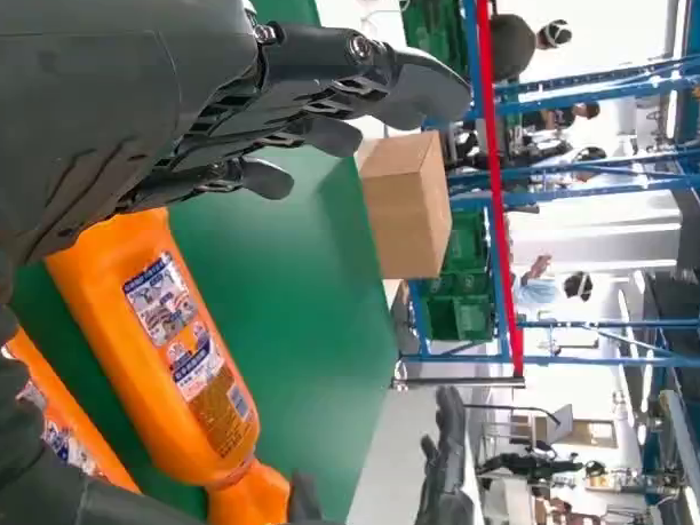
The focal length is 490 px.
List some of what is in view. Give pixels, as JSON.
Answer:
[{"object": "bottle", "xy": [175, 359]}]

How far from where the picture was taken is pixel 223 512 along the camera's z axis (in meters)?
0.400

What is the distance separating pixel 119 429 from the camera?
340mm

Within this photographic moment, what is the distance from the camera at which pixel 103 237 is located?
0.963ft

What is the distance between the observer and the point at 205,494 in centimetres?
40.9

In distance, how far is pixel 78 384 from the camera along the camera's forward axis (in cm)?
31.6

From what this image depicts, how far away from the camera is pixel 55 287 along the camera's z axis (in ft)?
1.000

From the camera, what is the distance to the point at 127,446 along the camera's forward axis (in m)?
0.345
